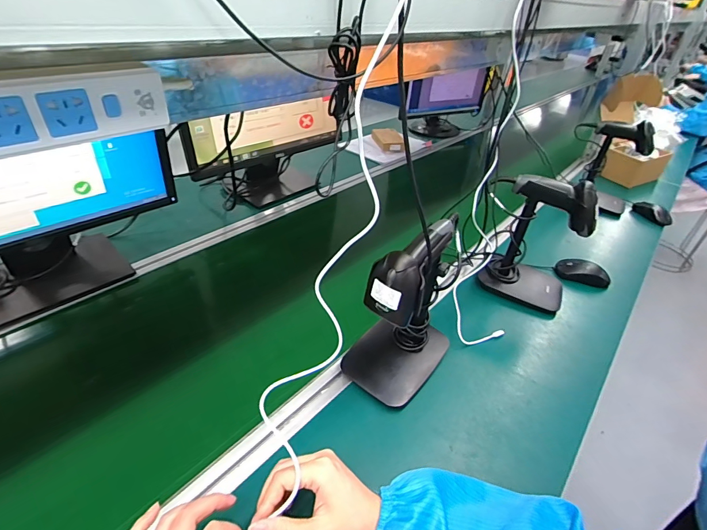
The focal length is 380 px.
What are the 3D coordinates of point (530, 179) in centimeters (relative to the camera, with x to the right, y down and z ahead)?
(32.0, -15.5, 66.9)

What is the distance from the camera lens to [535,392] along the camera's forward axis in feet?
1.933

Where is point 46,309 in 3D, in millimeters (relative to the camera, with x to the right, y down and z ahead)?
(-525, 75, 672)

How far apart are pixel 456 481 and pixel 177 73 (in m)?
0.536

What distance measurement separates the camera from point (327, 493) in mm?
376

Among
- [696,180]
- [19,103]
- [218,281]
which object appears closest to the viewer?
[19,103]

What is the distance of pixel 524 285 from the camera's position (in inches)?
30.41

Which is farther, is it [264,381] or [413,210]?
[413,210]

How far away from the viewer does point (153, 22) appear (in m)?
0.216

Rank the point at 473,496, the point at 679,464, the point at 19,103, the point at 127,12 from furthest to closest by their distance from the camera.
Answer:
1. the point at 679,464
2. the point at 473,496
3. the point at 19,103
4. the point at 127,12

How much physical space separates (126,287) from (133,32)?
0.746 meters

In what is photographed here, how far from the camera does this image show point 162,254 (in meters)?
0.804

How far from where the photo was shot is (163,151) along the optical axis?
0.724m

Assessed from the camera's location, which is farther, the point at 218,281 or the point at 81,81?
the point at 218,281

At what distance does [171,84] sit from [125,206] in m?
0.423

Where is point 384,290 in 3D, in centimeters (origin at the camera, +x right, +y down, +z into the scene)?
(3.8, 2.9, 45.3)

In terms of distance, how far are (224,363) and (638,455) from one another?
5.063 feet

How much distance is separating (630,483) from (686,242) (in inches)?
56.99

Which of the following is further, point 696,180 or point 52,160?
point 696,180

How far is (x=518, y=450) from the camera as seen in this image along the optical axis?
513 millimetres

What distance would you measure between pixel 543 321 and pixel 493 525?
0.432 m

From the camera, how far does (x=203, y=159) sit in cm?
85.3

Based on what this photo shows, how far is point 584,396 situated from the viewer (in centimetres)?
58.5
